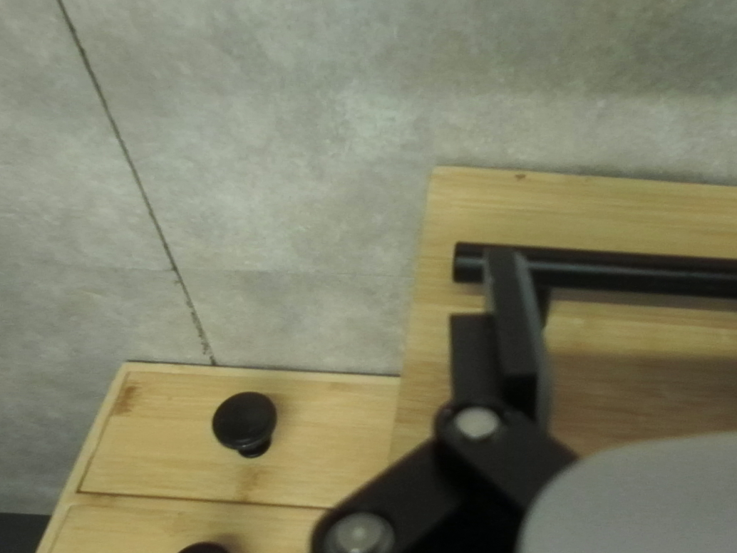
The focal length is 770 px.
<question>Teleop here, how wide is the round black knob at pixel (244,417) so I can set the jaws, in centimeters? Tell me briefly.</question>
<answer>Best guess: 3.1cm.</answer>
